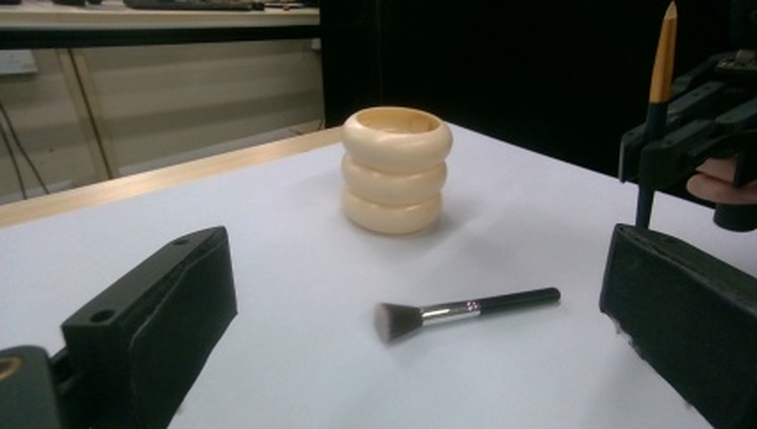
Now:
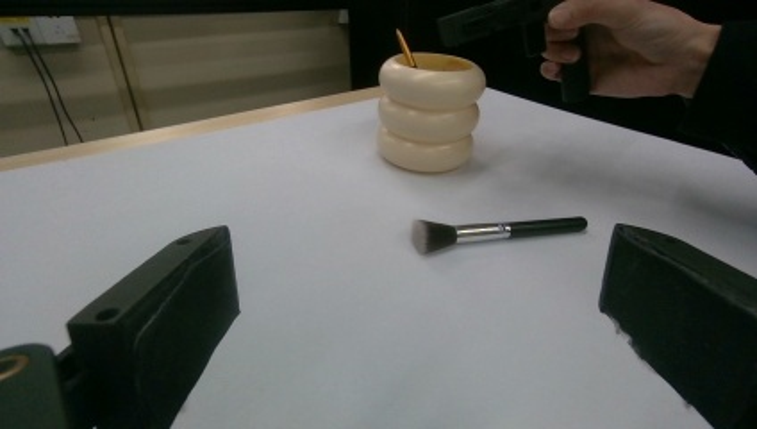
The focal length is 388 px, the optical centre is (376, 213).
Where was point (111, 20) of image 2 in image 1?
[71, 49]
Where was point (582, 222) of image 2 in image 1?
[555, 294]
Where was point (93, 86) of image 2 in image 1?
[51, 116]
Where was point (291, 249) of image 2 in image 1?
[240, 343]
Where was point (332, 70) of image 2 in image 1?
[307, 95]
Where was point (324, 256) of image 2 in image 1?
[276, 351]
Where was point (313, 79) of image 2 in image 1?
[286, 105]
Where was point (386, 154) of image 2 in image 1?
[350, 213]
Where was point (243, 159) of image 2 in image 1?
[196, 223]
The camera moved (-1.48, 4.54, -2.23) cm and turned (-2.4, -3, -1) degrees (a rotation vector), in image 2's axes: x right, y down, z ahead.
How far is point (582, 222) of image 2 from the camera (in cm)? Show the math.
Match in image 1: (555, 294)
Lens distortion: small
With the camera's turn undone = (555, 294) rotated by (2.4, 3, 1) degrees = (577, 282)
Parallax in y = 282 - 222 = 60 px
Pixels from centre = 282 - 213 = 69 px
Depth = (focal length · move down - pixels from centre · move ahead) / parallax = (388 · 4.54 - 69 · (-2.23)) / 60 = (1761.52 - (-153.87)) / 60 = 1915.39 / 60 = 31.9 cm
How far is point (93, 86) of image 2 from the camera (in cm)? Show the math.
Match in image 1: (51, 116)
Lens distortion: small
With the camera's turn undone = (51, 116) rotated by (2.4, 3, 1) degrees = (83, 98)
Parallax in y = 98 - 86 = 12 px
Pixels from centre = 98 - 213 = -115 px
Depth = (focal length · move down - pixels from centre · move ahead) / parallax = (388 · 4.54 - (-115) · (-2.23)) / 12 = (1761.52 - 256.45) / 12 = 1505.07 / 12 = 125.4 cm
